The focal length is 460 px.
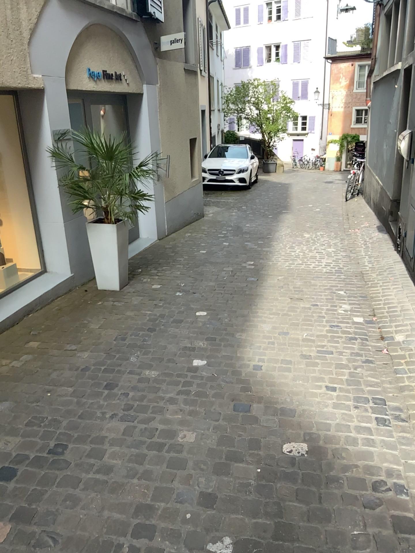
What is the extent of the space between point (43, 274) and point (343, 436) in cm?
337

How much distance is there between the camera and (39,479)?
82.5 inches

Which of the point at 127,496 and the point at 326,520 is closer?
the point at 326,520

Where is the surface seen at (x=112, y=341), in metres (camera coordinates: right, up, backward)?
(-0.72, -0.54, -3.50)

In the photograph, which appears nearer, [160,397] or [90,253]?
[160,397]

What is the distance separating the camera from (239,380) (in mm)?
2943

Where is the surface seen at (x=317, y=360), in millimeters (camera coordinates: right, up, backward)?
(766, -623, -3176)

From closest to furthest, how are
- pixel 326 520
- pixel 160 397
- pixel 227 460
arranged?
1. pixel 326 520
2. pixel 227 460
3. pixel 160 397

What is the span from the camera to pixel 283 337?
11.7 ft

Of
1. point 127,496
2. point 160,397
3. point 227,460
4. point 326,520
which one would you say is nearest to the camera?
point 326,520

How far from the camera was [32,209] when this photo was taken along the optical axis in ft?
15.0

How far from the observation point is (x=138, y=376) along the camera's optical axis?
9.85 ft

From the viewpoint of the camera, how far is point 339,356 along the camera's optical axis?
3.23 metres

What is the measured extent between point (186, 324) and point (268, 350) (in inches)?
30.9

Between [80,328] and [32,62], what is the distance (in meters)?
2.30

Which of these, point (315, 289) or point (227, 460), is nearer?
point (227, 460)

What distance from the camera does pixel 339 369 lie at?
3.06 m

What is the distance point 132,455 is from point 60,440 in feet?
1.31

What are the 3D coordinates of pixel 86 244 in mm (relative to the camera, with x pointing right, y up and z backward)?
(-1295, 284, -4969)

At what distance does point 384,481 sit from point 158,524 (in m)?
1.03

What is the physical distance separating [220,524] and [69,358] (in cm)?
176

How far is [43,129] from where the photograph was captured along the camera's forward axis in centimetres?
422

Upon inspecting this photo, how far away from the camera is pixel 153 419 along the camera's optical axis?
2.54 metres
